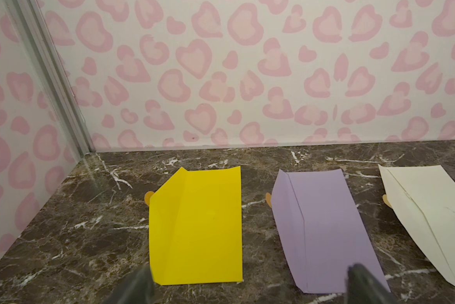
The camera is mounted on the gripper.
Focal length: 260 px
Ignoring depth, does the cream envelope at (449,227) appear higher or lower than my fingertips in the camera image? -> In the camera image, the cream envelope at (449,227) appears higher than the fingertips.
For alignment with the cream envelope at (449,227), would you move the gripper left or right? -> Right, that's it.
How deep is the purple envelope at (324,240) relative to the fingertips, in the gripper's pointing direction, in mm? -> About 220 mm.
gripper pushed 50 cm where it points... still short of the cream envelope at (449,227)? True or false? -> False.
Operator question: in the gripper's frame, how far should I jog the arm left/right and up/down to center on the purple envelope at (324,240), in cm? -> Shift 11.6 cm to the right and 23.0 cm down.
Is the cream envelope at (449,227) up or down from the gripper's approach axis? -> To aim directly at the cream envelope at (449,227), the end effector must shift, in its own frame, down.
